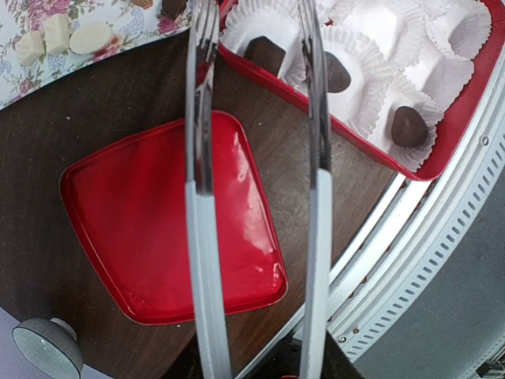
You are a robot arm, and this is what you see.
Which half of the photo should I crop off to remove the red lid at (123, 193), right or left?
left
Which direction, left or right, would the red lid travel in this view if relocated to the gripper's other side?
right
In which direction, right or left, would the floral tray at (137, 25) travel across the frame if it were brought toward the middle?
right
